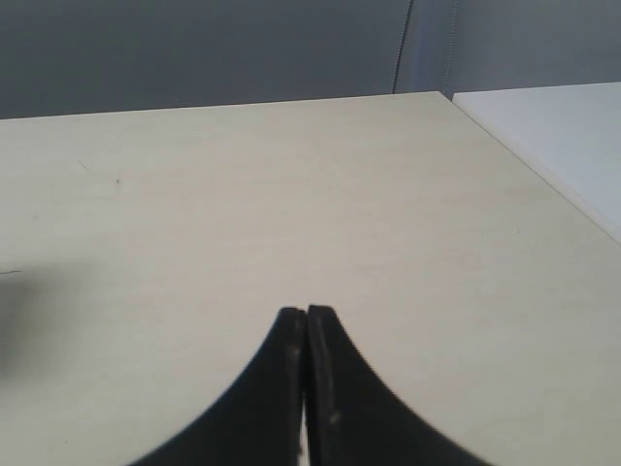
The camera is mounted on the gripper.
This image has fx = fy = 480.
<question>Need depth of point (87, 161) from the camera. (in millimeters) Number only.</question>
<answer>541</answer>
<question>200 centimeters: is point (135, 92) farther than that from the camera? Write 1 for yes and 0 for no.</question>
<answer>0</answer>
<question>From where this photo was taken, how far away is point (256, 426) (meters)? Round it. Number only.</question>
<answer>0.07</answer>
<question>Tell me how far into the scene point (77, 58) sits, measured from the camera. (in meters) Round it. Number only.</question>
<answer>0.86</answer>
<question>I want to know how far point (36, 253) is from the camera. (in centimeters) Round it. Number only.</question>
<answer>41</answer>
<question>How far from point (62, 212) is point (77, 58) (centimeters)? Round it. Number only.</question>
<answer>51</answer>
